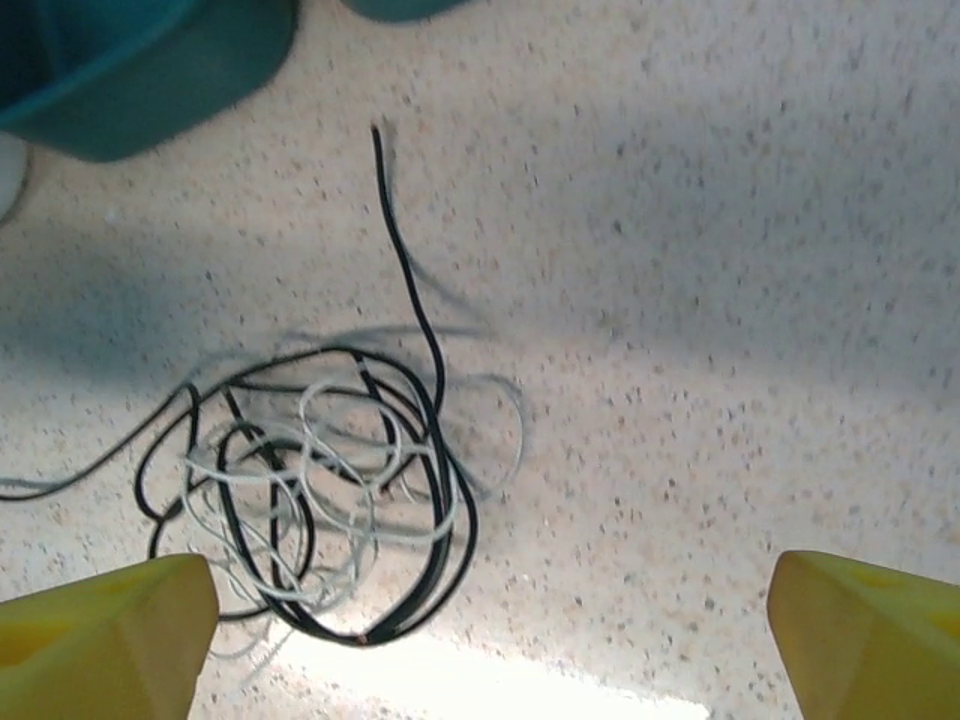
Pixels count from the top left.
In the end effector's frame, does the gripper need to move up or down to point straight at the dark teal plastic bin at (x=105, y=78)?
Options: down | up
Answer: up
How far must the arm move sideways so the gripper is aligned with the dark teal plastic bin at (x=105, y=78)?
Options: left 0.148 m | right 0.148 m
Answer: left 0.148 m
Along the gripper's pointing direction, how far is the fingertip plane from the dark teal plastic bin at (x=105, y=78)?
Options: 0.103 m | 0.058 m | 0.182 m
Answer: 0.182 m
